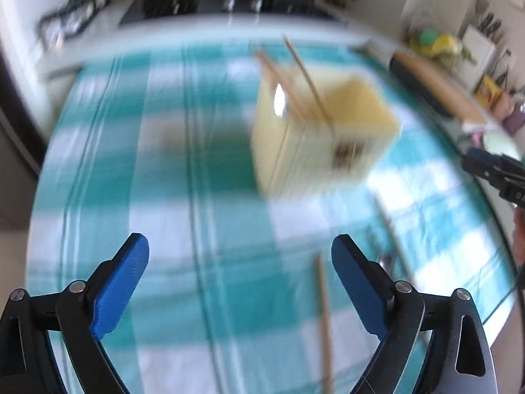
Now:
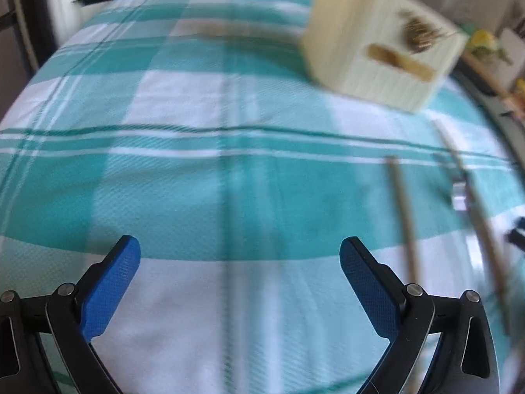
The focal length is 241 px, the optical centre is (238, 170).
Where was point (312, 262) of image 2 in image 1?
[257, 339]
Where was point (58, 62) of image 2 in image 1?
[53, 185]
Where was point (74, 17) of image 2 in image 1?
[45, 95]
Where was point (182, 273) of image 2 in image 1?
[190, 353]
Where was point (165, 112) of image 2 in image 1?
[155, 252]
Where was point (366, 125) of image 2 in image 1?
[301, 227]
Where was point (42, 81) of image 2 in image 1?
[47, 209]
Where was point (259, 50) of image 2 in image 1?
[214, 161]
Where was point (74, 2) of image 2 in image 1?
[41, 81]
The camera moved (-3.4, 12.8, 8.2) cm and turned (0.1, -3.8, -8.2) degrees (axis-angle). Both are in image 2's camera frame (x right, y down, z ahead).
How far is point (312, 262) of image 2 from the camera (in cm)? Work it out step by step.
In image 1: (257, 339)
Lens distortion: too large to triangulate
Depth by eye ≈ 12.4 cm
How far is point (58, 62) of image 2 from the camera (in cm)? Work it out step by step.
In image 1: (53, 185)
Lens distortion: too large to triangulate
Depth by eye ≈ 22.3 cm
